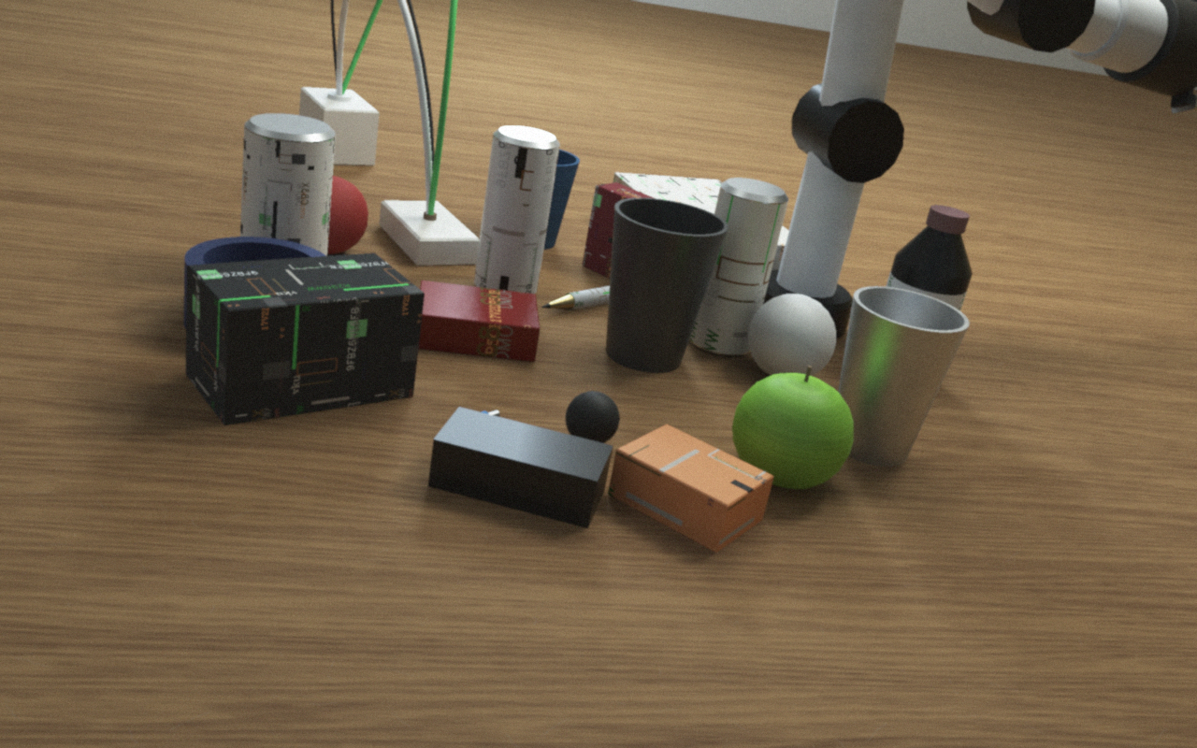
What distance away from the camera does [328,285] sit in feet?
2.279

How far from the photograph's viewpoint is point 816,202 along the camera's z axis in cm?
92.5

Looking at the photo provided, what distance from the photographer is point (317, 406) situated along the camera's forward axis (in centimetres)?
70.1

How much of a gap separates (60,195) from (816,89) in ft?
2.134

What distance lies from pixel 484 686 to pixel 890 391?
1.182 feet

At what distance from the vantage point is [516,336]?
81.4 centimetres

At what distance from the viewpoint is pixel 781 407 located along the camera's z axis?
68.2 centimetres

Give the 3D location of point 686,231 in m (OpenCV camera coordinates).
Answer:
(0.068, -0.109, 0.861)

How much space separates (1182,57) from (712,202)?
0.421m

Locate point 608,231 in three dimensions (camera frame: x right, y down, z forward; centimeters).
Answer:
(0.9, -12.7, 100.3)

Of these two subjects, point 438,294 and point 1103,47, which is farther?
point 1103,47

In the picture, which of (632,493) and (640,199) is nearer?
(632,493)

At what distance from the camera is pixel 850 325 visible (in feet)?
2.470

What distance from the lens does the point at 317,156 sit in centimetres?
83.3

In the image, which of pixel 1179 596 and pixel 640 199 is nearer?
pixel 1179 596

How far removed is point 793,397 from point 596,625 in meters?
0.207

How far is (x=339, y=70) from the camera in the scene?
117.4cm
